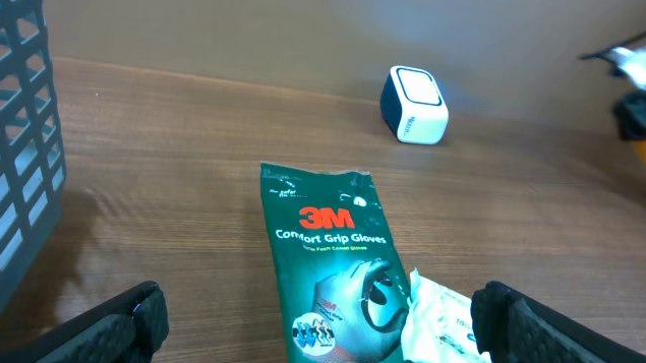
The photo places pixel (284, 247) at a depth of 29 cm.
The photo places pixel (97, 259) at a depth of 27 cm.
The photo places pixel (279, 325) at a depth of 26 cm.
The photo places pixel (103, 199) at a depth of 32 cm.
